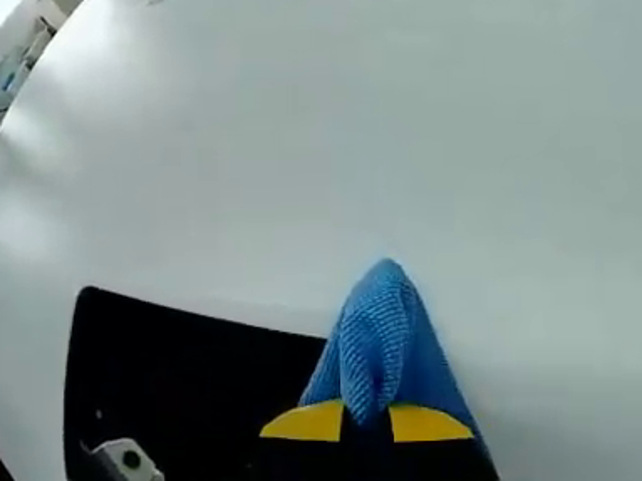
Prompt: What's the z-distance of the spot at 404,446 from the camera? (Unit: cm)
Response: The spot at 404,446 appears at a camera distance of 7.4 cm.

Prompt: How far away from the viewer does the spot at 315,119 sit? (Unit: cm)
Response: In this image, the depth of the spot at 315,119 is roughly 18.1 cm.

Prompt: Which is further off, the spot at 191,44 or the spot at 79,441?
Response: Of the two, the spot at 191,44 and the spot at 79,441, the farther is the spot at 191,44.

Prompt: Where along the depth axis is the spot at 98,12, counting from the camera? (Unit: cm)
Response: The spot at 98,12 lies at roughly 42.1 cm from the camera.

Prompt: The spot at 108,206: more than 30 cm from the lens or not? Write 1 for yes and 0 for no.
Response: 0

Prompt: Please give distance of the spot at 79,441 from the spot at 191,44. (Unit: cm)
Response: Measured point to point, the spot at 79,441 and the spot at 191,44 are 31.1 cm apart.

